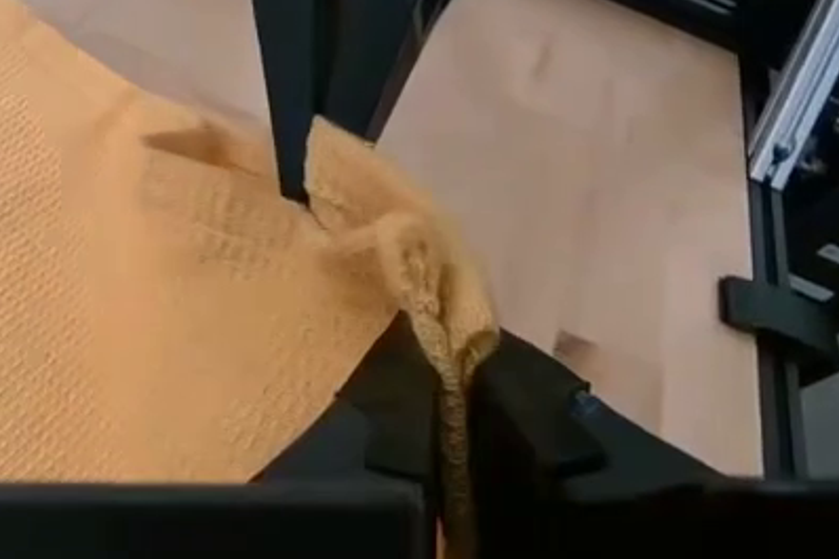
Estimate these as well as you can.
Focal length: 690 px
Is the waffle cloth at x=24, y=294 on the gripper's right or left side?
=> Left.
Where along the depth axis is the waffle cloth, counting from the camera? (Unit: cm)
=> 22.6 cm.
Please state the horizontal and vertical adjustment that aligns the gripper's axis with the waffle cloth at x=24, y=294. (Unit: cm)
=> 12.6 cm left and 4.3 cm down.
